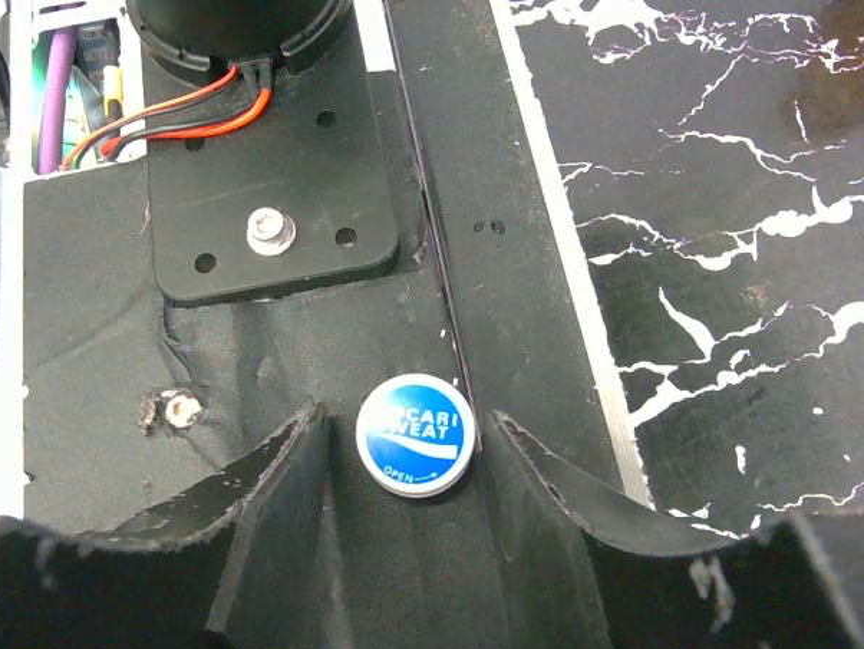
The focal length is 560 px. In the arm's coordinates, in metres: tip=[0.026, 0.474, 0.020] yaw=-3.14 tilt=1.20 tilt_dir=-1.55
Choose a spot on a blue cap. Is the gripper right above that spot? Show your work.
Blue cap: at (415, 422)
Going straight down, the gripper lands at: (403, 423)
Gap right in the image ~ 0.004 m
Gap up in the image ~ -0.002 m
Image right, in the arm's axes = (cos(yaw), sin(yaw)) = (cos(-3.14), sin(-3.14)) = (-1.000, -0.002)
Image up, in the arm's axes = (-sin(yaw), cos(yaw)) = (0.002, -1.000)
Move = gap right * image right + gap up * image up = 0.004 * (-1.000, -0.002) + (-0.002) * (0.002, -1.000) = (-0.004, 0.002) m
Goal = tip + move = (0.026, 0.474) + (-0.004, 0.002) = (0.022, 0.476) m
Length of the move = sqrt((-0.004)**2 + 0.002**2) = 0.004 m
Lined up (within 0.02 m)? 0.004 < 0.02, so yes
